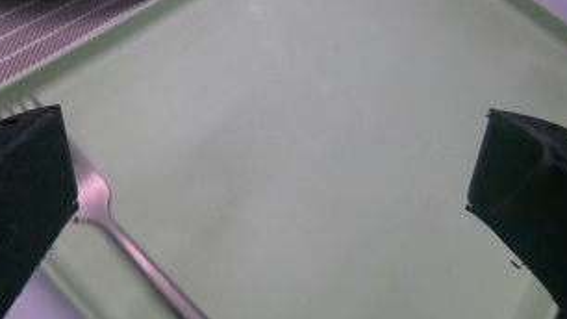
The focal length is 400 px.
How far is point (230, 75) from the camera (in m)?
0.23
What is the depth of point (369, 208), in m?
0.21
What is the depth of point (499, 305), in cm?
20.4
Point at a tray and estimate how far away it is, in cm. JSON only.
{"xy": [275, 106], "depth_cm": 23.0}
